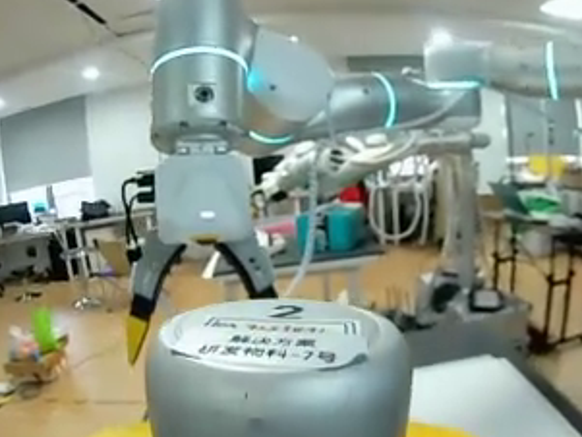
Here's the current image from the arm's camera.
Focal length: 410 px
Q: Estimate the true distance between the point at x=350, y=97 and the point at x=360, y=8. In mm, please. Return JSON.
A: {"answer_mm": 3742}
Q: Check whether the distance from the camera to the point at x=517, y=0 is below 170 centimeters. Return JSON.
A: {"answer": false}
